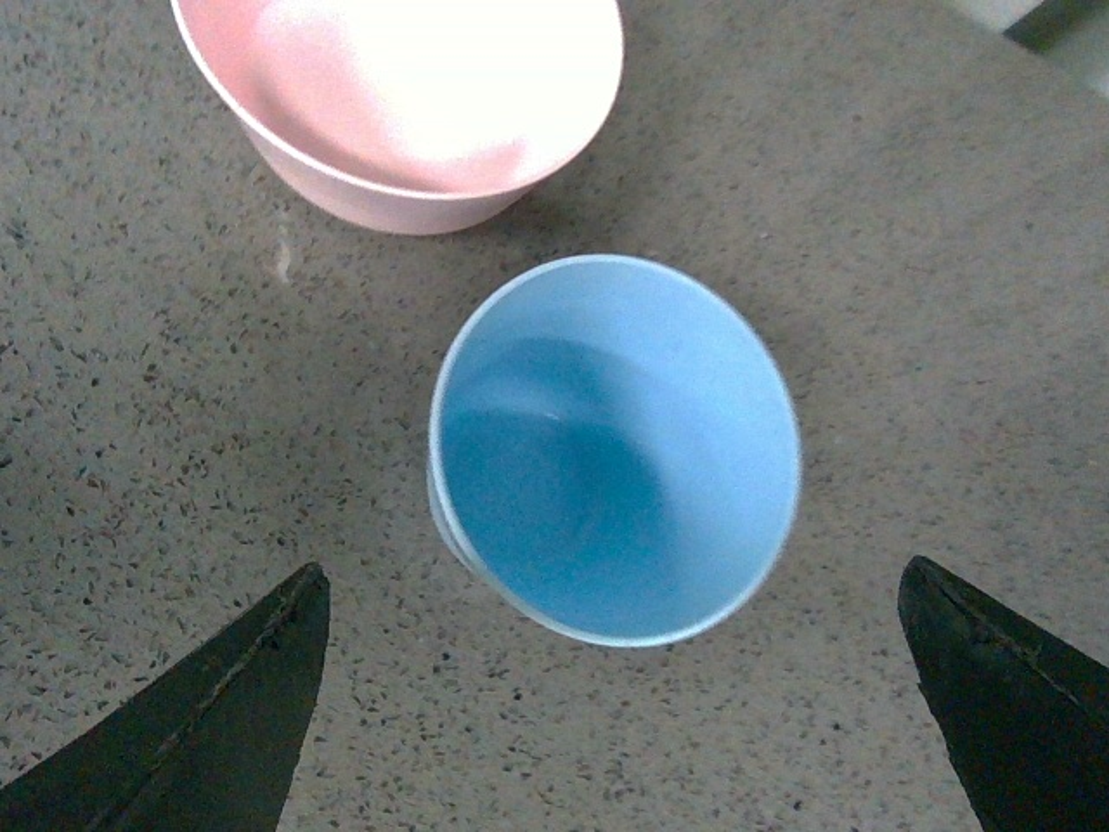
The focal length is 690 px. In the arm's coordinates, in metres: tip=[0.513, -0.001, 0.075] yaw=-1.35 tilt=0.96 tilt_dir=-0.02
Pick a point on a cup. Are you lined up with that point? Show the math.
Cup: pixel (614, 463)
Spot straight below the gripper: (459, 637)
Gap right in the image: about 0.039 m
Gap up in the image: about 0.051 m
Image right, in the arm's axes = (cos(yaw), sin(yaw)) = (cos(-1.35), sin(-1.35)) = (0.219, -0.976)
Image up, in the arm's axes = (-sin(yaw), cos(yaw)) = (0.976, 0.219)
Move = gap right * image right + gap up * image up = 0.039 * (0.219, -0.976) + 0.051 * (0.976, 0.219) = (0.058, -0.027) m
New position = tip + move = (0.513, -0.001) + (0.058, -0.027) = (0.571, -0.028) m
Distance to move = sqrt(0.058^2 + (-0.027)^2) = 0.064 m
Lined up (within 0.02 m)? 0.064 >= 0.02, so no
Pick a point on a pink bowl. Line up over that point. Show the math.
Pink bowl: pixel (409, 117)
Spot straight below the gripper: (459, 637)
Gap right in the image: about -0.032 m
Gap up in the image: about 0.157 m
Image right, in the arm's axes = (cos(yaw), sin(yaw)) = (cos(-1.35), sin(-1.35)) = (0.219, -0.976)
Image up, in the arm's axes = (-sin(yaw), cos(yaw)) = (0.976, 0.219)
Move = gap right * image right + gap up * image up = -0.032 * (0.219, -0.976) + 0.157 * (0.976, 0.219) = (0.146, 0.066) m
New position = tip + move = (0.513, -0.001) + (0.146, 0.066) = (0.659, 0.065) m
Distance to move = sqrt(0.146^2 + 0.066^2) = 0.160 m
Lined up before the move (within 0.02 m)? 0.160 >= 0.02, so no
